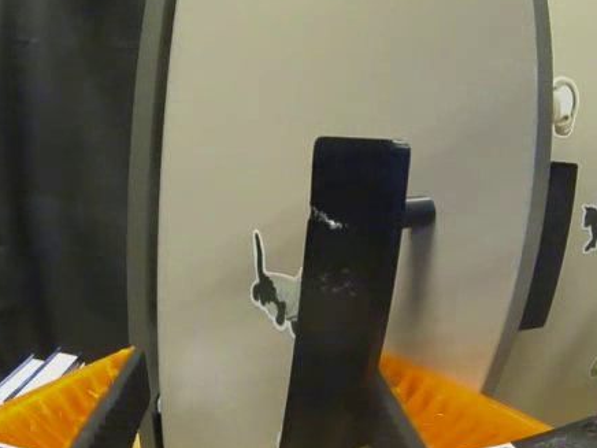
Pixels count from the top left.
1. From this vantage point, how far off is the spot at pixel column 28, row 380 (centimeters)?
Maybe 44.6 cm.
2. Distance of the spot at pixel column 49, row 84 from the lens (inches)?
It's roughly 22.9 in from the lens.
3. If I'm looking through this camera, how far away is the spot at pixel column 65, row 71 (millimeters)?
Looks like 585 mm.
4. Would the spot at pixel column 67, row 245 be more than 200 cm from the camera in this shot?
no
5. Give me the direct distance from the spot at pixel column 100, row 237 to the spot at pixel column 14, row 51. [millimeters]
381 mm
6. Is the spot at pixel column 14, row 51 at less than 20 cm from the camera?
no
